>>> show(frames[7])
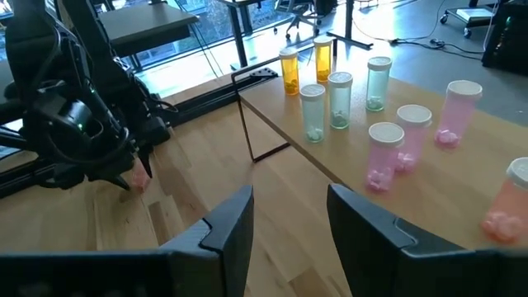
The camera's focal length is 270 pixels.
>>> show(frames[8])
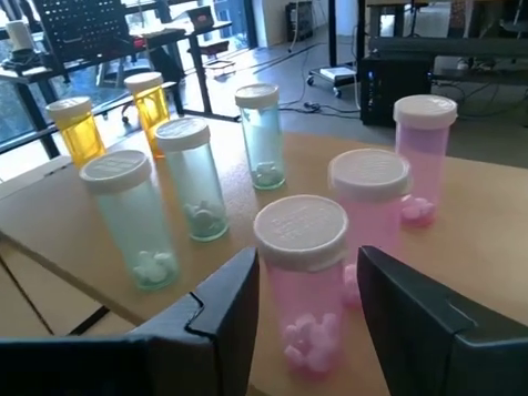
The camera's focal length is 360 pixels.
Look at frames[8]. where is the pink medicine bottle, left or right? Right
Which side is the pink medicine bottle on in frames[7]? Right
